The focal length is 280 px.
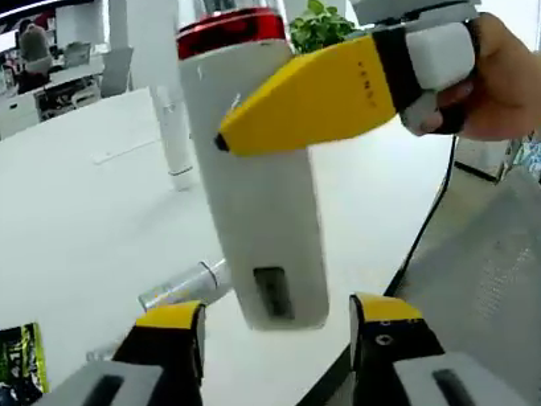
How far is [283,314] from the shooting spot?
0.336 feet

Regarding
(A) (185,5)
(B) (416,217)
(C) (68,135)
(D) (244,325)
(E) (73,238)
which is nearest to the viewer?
(A) (185,5)

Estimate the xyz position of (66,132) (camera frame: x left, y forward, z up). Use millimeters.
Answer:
(631, 673, 194)

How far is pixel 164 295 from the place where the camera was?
0.255 meters

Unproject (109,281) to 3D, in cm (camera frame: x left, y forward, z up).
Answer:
(19.6, 29.1, -10.0)

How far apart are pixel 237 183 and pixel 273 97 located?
0.096ft

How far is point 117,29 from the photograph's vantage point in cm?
218.3

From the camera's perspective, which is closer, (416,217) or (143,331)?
(143,331)

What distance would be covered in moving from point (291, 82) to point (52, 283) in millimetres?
383

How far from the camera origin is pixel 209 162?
0.082 meters

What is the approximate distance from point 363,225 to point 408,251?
77mm

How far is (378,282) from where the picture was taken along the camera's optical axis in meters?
0.302

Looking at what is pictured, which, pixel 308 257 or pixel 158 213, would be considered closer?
pixel 308 257

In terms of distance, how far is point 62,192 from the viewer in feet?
1.411

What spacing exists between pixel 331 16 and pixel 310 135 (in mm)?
1114

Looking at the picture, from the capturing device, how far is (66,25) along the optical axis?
331.7 cm

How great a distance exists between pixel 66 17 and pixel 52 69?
221.0cm

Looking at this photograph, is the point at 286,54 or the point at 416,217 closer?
the point at 286,54

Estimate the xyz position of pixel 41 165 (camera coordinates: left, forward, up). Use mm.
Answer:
(563, 511, 70)

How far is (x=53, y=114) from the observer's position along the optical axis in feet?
8.777

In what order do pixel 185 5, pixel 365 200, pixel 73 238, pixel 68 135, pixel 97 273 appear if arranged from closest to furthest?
pixel 185 5
pixel 97 273
pixel 73 238
pixel 365 200
pixel 68 135

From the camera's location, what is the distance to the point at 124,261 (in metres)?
0.320

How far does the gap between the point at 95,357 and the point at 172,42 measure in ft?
10.126
